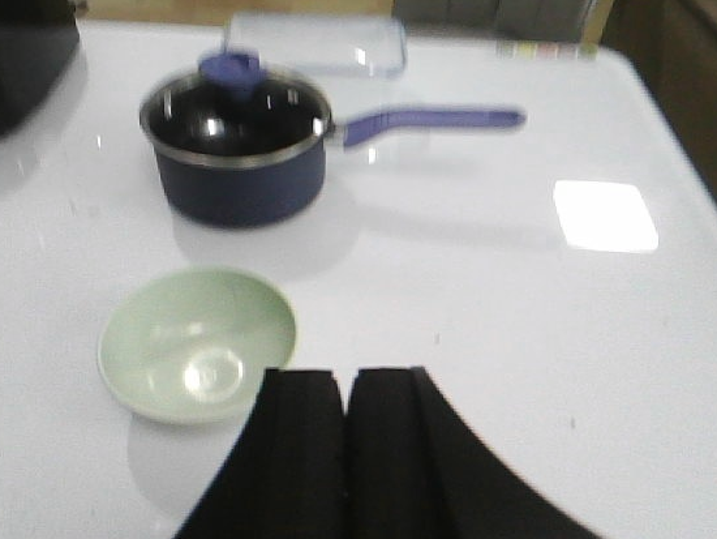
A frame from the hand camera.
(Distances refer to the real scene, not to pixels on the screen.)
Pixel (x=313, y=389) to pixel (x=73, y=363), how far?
43.0 centimeters
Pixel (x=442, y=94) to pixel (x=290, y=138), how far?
27.9 centimeters
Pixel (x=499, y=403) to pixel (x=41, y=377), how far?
33.9 centimeters
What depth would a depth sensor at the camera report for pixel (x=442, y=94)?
78.1 centimeters
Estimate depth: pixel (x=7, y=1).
62.4 centimeters
